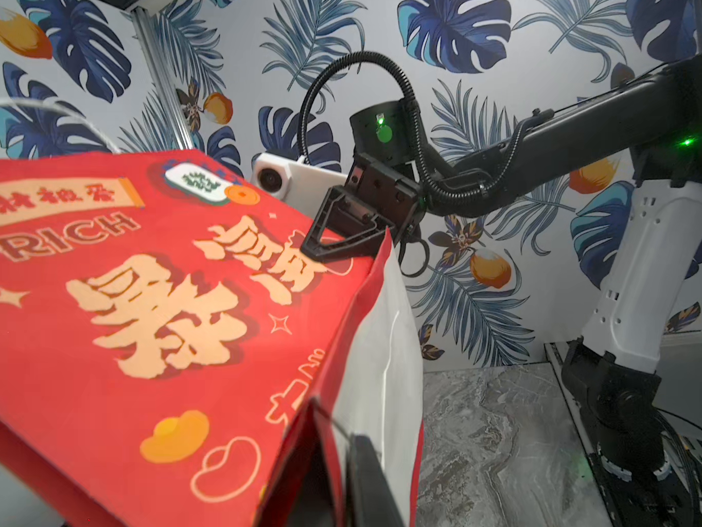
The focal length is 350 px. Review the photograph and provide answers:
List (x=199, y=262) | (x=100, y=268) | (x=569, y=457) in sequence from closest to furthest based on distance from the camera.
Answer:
(x=100, y=268) → (x=199, y=262) → (x=569, y=457)

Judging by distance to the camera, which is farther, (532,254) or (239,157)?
(239,157)

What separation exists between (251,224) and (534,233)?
0.631m

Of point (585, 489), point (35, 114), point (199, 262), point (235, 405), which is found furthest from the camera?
point (35, 114)

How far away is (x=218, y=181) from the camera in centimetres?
24.5

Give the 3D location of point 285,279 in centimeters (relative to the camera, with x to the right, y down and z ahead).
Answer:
(-3.6, 0.8, 19.0)

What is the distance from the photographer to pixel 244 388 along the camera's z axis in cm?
12.7

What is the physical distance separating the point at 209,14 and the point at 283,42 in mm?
206

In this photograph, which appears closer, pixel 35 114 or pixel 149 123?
pixel 35 114

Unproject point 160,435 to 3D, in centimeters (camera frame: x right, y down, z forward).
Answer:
(-5.6, 4.7, 10.2)

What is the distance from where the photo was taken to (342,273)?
216mm

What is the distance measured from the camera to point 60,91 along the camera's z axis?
65.3 centimetres

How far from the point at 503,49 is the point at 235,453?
28.53 inches

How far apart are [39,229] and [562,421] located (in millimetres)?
650

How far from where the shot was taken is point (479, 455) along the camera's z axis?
0.523 metres

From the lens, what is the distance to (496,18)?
1.993ft

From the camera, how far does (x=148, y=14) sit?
2.747ft

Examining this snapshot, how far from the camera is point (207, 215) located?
20.6cm

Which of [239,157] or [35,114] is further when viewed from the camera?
[239,157]

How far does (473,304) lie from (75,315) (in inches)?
29.25

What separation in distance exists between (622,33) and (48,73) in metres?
1.013

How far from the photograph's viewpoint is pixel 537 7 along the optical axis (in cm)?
58.6

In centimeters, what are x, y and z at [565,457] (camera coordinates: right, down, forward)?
(29.4, 24.9, 48.0)
